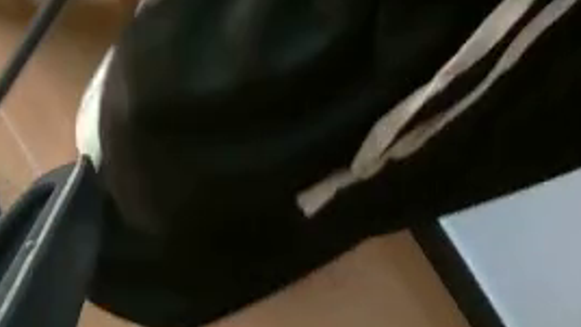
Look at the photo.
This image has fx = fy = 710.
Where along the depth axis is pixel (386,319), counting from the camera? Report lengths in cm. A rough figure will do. 157
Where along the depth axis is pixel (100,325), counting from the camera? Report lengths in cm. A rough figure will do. 116
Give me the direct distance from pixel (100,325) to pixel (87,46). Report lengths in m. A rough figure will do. 0.57
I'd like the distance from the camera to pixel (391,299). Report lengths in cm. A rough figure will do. 161
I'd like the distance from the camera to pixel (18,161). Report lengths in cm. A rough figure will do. 121
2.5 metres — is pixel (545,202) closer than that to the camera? yes
